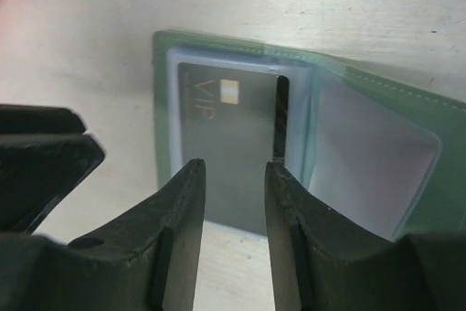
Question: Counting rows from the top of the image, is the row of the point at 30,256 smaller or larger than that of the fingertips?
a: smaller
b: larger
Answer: b

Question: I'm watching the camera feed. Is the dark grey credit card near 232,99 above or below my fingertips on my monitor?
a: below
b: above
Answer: b

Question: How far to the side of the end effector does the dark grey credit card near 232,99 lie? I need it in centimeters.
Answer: 0.1 cm left

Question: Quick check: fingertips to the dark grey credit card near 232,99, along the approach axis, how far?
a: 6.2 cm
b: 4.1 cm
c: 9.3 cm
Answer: b

